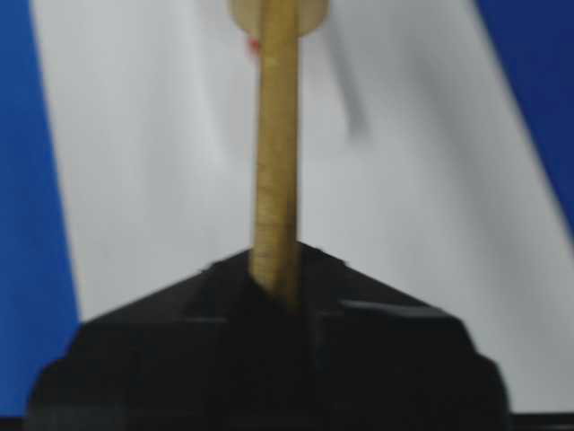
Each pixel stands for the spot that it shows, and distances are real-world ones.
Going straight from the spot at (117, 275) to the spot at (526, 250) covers 19.8 cm.
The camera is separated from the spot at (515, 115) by 30.0 cm.
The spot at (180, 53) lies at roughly 32.7 cm from the camera.
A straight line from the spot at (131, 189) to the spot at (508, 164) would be 19.2 cm long.
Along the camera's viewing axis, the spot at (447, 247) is 28.0 cm out.
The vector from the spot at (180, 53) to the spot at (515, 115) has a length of 18.3 cm.
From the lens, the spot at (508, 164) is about 29.1 cm away.
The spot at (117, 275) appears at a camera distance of 28.8 cm.
